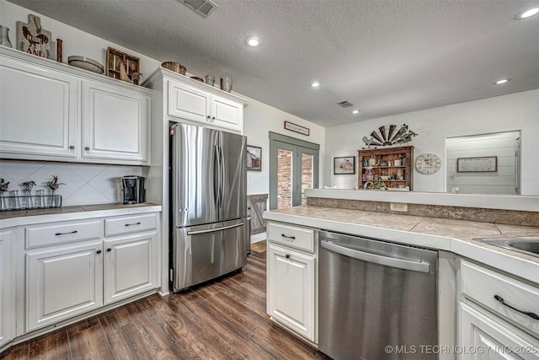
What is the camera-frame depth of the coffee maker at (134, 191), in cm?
227.0
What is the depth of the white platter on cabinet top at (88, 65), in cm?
194.9
